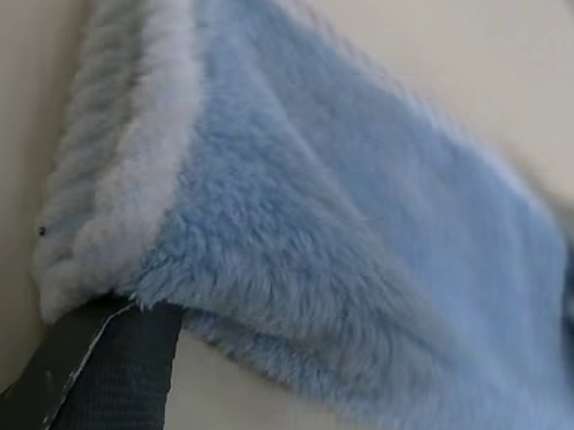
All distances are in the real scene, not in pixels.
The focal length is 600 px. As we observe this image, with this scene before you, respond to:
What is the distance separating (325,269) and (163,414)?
36 millimetres

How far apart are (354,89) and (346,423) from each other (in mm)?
87

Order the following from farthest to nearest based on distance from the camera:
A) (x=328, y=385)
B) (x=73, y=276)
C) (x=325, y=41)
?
(x=325, y=41), (x=328, y=385), (x=73, y=276)

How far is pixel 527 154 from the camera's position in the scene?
0.28 meters

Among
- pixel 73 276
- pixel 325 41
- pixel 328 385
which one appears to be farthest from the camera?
pixel 325 41

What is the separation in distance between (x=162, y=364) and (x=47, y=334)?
1.9cm

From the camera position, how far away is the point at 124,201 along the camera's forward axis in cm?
8.4

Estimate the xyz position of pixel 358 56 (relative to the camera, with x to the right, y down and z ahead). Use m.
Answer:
(0.020, -0.044, 0.167)

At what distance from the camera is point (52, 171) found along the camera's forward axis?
0.303ft

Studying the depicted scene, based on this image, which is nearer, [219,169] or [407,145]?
[219,169]

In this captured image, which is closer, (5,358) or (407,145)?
(5,358)

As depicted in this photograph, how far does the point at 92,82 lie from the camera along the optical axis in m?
0.10

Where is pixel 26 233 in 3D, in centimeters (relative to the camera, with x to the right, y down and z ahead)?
(-3.7, 0.3, 8.9)

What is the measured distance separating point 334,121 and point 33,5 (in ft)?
0.23

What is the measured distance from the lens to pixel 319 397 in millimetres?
111

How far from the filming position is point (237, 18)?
131 mm

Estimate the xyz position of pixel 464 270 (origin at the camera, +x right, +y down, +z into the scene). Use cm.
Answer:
(5.2, 1.6, 17.2)

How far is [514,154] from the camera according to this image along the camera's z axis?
26.7cm

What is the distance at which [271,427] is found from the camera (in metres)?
0.10

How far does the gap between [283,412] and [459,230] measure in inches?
3.70

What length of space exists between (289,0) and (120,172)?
0.269ft

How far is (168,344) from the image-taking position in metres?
0.09

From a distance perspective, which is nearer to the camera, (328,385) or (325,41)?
(328,385)
